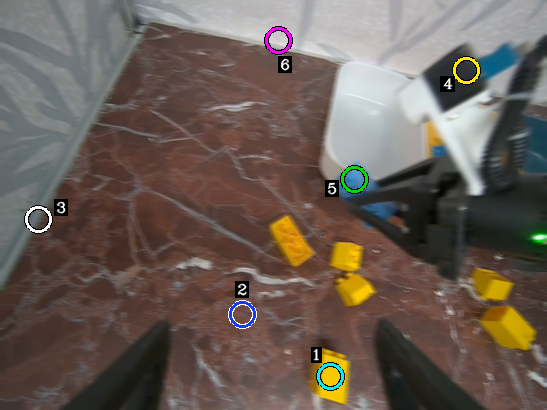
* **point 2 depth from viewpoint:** 30.0cm.
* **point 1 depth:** 25.9cm.
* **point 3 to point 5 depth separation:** 6.4cm.
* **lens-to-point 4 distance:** 14.7cm.
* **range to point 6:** 54.8cm.
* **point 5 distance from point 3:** 41.2cm.
